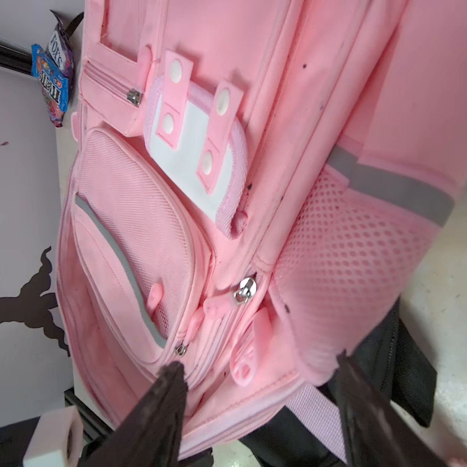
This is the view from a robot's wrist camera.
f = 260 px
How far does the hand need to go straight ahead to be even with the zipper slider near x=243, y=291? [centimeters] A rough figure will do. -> 6 centimeters.
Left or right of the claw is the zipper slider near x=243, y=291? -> Left.
